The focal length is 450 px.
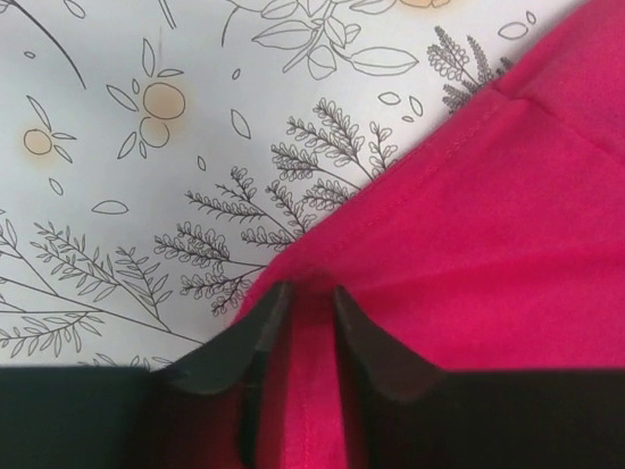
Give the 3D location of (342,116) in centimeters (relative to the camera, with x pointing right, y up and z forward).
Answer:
(0.9, 3.7, 14.0)

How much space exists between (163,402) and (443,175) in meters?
0.121

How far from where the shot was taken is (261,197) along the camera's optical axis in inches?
5.73

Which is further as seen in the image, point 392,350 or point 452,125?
point 452,125

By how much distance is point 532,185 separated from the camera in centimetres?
14.2

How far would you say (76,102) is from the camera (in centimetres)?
13.6

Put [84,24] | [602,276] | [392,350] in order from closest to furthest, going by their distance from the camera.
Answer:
[392,350] < [84,24] < [602,276]

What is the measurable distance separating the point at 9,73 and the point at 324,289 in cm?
11.7

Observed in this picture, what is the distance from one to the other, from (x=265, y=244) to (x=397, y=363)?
7.8 cm

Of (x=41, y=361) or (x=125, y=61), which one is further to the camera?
(x=41, y=361)

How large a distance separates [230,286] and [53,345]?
2.66 inches

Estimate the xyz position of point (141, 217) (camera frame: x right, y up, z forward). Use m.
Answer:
(-0.056, 0.006, 0.146)

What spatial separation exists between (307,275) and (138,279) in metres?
0.058

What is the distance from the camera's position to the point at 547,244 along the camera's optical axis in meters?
0.146

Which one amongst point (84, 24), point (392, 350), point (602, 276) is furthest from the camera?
point (602, 276)

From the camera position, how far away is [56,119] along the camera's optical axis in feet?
0.451

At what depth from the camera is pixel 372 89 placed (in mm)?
138

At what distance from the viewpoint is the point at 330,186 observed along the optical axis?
14.5 centimetres

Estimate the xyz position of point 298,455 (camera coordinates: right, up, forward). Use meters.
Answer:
(-0.005, -0.082, 0.163)

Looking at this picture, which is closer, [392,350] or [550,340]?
[392,350]

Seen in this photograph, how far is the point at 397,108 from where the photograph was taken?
14.0cm

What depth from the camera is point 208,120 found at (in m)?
0.139

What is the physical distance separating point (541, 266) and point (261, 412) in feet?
0.362
